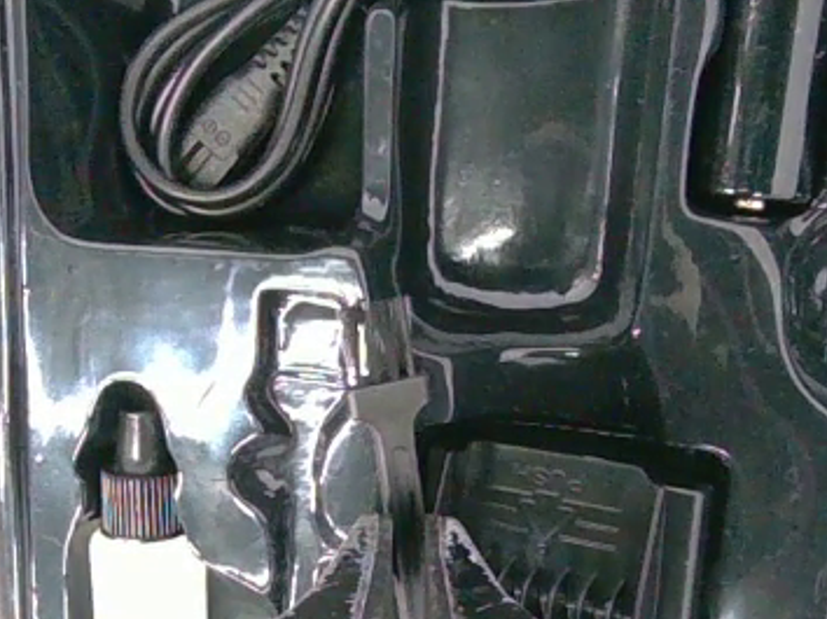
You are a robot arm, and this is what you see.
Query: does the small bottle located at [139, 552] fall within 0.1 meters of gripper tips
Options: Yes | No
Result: Yes
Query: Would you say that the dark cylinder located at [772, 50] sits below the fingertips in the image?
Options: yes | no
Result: no
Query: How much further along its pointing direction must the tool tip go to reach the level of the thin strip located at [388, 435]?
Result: 0.010 meters
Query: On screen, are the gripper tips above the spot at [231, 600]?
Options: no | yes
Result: yes
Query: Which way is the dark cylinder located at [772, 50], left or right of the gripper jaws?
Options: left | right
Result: right
